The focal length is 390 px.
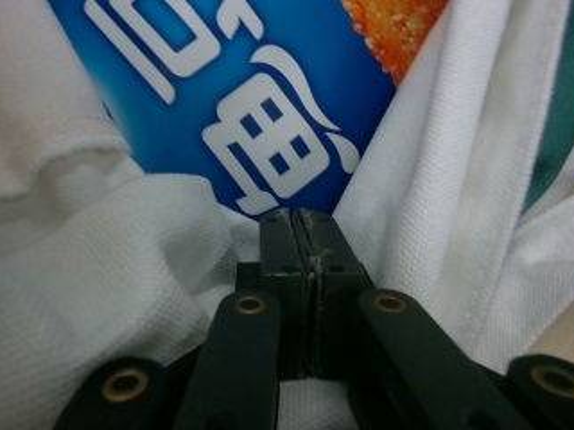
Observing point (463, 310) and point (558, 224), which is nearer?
point (463, 310)

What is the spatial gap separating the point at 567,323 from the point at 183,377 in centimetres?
15.7

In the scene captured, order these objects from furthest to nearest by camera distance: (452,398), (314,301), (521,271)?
(521,271) > (314,301) > (452,398)

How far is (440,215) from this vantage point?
86 millimetres

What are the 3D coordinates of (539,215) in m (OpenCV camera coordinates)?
(0.076, 0.000, 0.121)

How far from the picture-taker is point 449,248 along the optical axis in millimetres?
94

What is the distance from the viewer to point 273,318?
6.7 centimetres

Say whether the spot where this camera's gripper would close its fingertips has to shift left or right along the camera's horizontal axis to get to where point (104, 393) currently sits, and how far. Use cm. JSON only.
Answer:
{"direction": "left", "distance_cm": 2.9}

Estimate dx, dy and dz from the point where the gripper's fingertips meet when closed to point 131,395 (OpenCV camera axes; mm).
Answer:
(-25, 18, -60)

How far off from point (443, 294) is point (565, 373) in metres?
0.034

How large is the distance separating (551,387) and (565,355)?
4.67 inches

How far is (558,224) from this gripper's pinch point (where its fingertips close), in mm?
78

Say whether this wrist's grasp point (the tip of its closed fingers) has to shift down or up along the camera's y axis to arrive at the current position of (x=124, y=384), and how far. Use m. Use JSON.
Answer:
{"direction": "down", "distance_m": 0.018}

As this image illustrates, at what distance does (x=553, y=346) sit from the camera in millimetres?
150

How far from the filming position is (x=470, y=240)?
0.094 m

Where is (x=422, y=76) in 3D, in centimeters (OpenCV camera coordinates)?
(3.1, -3.2, 9.1)

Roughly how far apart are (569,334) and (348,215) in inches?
4.60

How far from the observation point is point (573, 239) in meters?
0.126

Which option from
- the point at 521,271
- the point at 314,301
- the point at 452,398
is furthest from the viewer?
the point at 521,271

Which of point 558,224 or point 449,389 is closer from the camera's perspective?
point 449,389

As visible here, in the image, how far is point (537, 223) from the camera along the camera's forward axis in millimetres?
114

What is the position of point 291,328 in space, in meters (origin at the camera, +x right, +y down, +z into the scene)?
(0.001, 0.023, 0.079)

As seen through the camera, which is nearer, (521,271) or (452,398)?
(452,398)

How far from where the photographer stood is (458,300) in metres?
0.093

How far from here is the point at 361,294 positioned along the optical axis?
0.246ft

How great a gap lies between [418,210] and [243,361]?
0.166 feet

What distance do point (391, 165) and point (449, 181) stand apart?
0.044 feet
